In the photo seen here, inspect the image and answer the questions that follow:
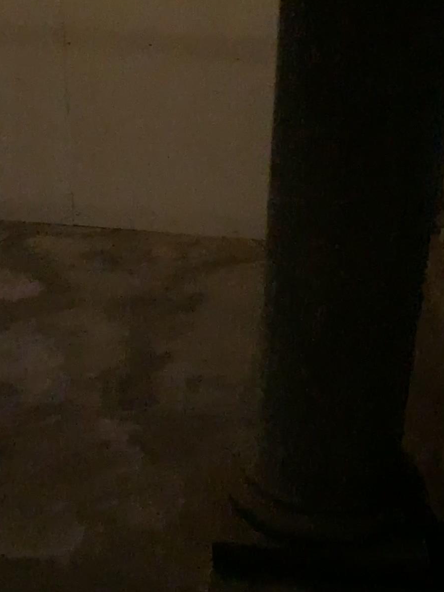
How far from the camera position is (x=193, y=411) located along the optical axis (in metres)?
2.90

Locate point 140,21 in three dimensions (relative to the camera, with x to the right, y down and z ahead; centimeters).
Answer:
(-44, -150, 449)

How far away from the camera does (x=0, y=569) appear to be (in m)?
2.11

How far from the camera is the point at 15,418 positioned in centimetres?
284

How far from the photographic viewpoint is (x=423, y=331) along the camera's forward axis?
325 centimetres

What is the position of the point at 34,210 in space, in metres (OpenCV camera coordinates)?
(-1.14, -0.52, 5.00)

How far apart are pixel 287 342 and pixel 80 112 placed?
124 inches

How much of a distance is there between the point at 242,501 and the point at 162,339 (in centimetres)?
141

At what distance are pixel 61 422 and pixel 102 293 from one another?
1.24 meters

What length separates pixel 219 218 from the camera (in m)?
4.82

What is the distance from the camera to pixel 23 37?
462cm

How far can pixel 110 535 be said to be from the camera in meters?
2.25

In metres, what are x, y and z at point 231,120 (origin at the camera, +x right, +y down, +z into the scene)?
(0.05, -1.00, 4.60)

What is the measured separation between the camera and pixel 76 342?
136 inches

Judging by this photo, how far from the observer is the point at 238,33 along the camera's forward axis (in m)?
4.42
